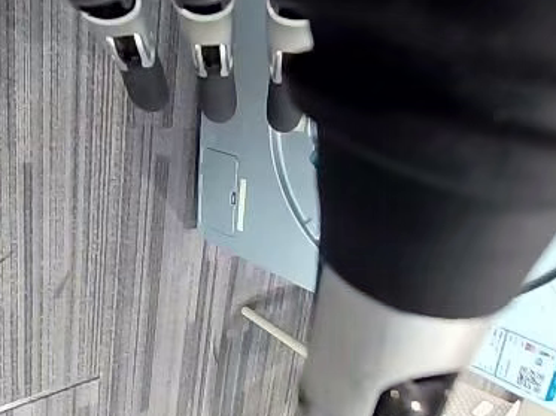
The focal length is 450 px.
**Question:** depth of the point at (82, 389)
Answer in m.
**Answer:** Approximately 0.822 m.

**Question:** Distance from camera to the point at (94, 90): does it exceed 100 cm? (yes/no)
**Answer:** No.

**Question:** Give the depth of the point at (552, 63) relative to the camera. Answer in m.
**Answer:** Approximately 0.053 m.

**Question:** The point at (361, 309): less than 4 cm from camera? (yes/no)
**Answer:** No.

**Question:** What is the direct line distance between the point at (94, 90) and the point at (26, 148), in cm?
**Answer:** Approximately 13.7 cm.

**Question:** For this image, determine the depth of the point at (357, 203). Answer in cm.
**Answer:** Approximately 6.5 cm.

